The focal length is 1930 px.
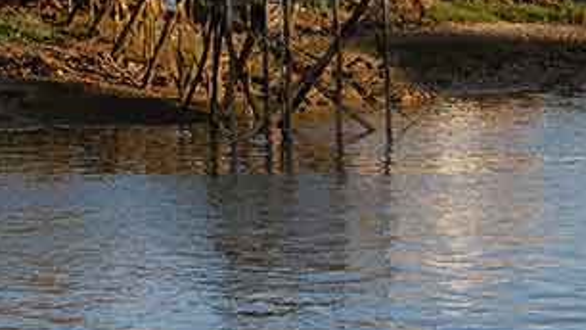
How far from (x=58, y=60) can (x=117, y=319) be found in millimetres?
20381

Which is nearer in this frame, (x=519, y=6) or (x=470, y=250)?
(x=470, y=250)

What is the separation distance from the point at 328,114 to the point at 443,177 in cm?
830

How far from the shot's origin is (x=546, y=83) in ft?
157

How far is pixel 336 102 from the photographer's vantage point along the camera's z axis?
39.1 metres

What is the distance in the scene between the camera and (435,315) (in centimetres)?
2386

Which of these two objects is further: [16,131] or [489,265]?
[16,131]

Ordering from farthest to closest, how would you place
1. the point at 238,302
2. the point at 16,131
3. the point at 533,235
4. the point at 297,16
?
the point at 297,16
the point at 16,131
the point at 533,235
the point at 238,302

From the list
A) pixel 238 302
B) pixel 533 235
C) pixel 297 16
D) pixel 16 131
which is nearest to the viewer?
pixel 238 302

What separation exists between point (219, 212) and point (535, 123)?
1248cm

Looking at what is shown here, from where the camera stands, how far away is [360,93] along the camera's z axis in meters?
43.7

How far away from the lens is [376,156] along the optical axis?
120 feet

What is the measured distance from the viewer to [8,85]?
4163cm

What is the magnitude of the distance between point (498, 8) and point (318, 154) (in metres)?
18.9

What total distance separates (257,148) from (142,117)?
4026mm

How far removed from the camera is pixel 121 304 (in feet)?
80.0

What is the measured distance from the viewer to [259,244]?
92.0 ft

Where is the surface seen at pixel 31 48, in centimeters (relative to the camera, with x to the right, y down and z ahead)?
(-601, -266, 4412)

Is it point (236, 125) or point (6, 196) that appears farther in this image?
point (236, 125)

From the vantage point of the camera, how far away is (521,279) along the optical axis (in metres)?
25.9

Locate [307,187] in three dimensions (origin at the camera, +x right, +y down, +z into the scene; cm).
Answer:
(24, 38, 3305)

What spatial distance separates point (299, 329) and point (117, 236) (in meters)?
6.12

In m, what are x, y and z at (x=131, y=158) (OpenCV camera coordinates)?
(-3.03, -0.12, 36.02)
